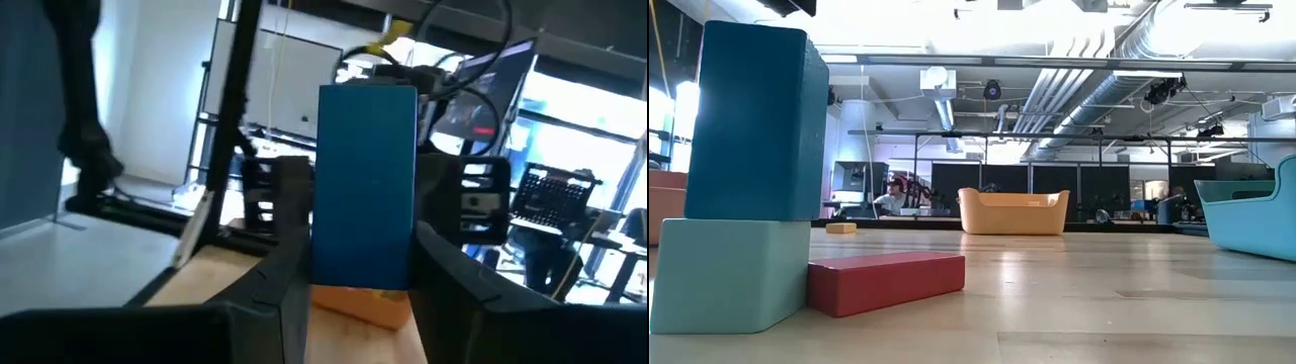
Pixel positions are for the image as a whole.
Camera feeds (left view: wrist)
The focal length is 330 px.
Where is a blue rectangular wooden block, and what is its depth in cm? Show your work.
Location: (366, 182)
Edge pixels: (359, 287), (371, 85)
Size in pixels = sqrt((371 - 359)^2 + (287 - 85)^2) = 202 px
True size ≈ 5.8 cm
Distance = focal length * true size / size in pixels = 330 * 5.8 / 202 = 9.5 cm
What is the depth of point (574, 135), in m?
3.24
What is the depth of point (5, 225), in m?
1.98
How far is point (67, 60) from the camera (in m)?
0.52
